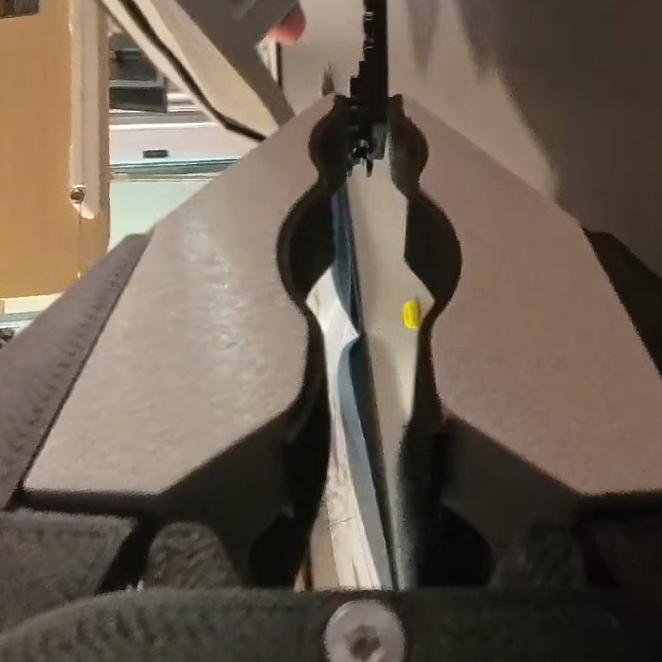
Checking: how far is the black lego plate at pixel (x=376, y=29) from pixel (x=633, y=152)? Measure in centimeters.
6.5 centimeters
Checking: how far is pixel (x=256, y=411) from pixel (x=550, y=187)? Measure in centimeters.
7.4 centimeters
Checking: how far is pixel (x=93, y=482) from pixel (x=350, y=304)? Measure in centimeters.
23.3 centimeters
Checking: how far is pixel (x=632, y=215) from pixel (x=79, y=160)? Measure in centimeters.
54.3 centimeters
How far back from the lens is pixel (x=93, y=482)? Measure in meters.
0.071 meters
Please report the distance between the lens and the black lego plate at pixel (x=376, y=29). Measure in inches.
5.3 inches
